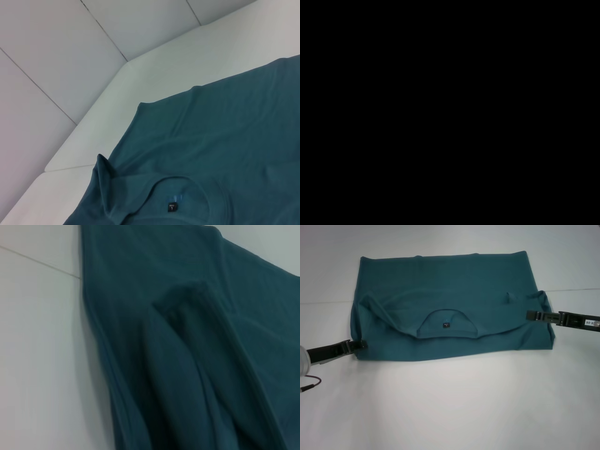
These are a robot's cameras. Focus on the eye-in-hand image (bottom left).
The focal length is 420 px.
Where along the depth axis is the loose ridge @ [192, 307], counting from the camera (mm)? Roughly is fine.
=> 316
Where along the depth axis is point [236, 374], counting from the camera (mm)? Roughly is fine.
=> 306
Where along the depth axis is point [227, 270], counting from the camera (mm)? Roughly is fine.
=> 483
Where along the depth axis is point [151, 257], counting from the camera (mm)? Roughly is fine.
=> 407
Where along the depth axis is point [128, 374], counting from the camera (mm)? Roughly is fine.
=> 280
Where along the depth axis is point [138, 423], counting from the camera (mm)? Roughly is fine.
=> 251
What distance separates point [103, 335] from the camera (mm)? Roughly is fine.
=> 290
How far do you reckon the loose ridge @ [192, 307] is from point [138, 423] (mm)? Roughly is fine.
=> 106
